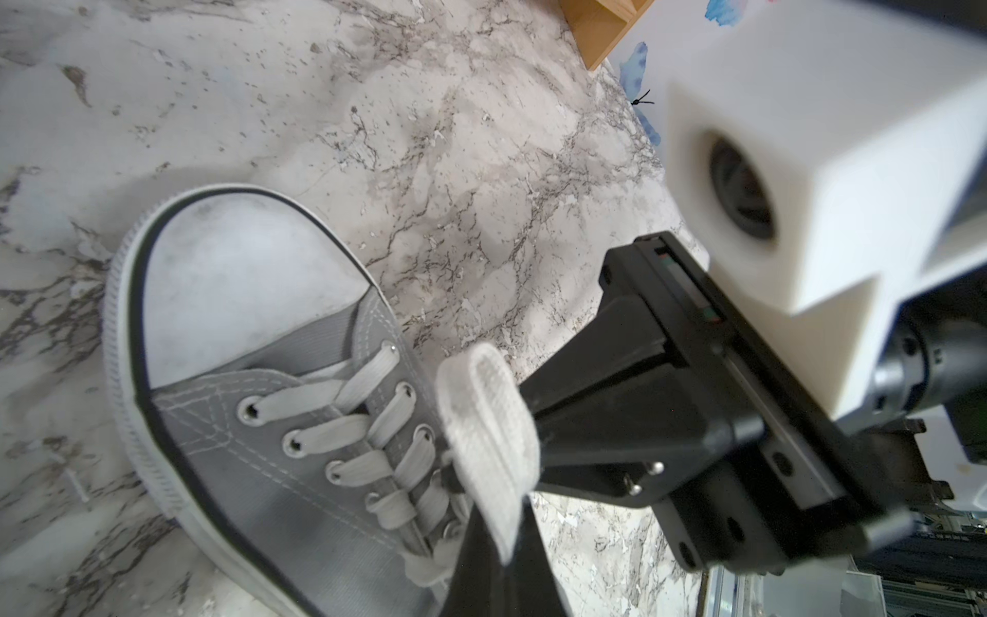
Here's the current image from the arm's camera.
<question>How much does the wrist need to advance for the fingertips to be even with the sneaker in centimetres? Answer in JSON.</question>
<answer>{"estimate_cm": 2.2}</answer>
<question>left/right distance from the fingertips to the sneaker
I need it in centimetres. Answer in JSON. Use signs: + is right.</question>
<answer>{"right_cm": -6.9}</answer>
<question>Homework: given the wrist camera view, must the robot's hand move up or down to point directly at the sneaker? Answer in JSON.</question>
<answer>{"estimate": "up"}</answer>
